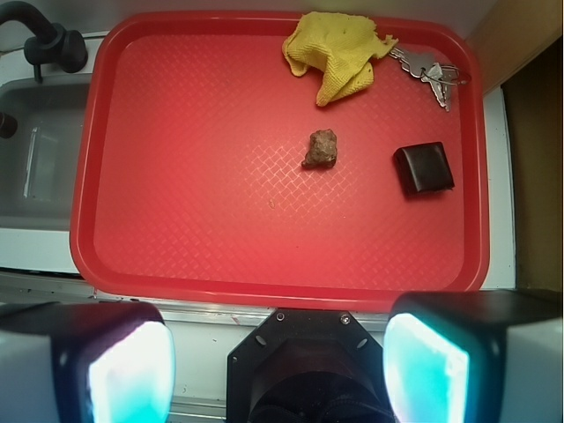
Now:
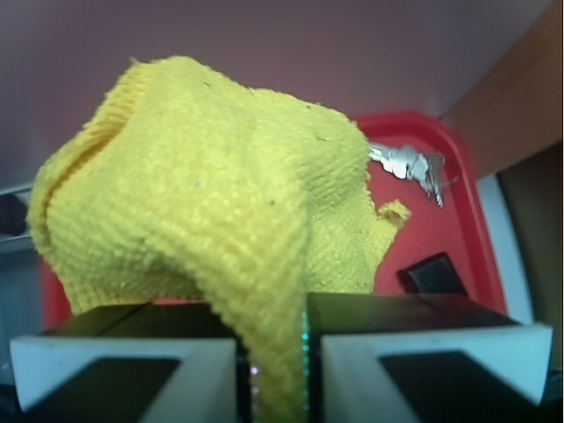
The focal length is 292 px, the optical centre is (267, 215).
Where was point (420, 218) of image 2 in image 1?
[427, 113]
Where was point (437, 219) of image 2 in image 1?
[441, 120]
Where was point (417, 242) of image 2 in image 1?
[418, 134]
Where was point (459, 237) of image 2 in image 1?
[458, 139]
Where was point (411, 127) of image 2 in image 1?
[433, 36]
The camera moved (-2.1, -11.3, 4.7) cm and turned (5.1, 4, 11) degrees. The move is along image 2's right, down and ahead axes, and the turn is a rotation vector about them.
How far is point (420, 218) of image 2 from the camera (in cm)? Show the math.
In image 1: (427, 113)
Lens distortion: small
Without the rotation = (427, 113) rotated by (-5.1, -4, -11) degrees = (379, 119)
Parallax in y = 119 − 218 = -99 px
Pixels from centre = 119 − 215 = -96 px
Depth = (focal length × move down − pixels from centre × move ahead) / parallax = (292 × (-11.3) − (-96) × 4.7) / (-99) = (-3299.6 − (-451.2)) / (-99) = -2848.4 / (-99) = 28.8 cm
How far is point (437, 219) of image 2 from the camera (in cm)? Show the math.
In image 1: (441, 120)
Lens distortion: too large to triangulate
Depth ≈ 28.2 cm
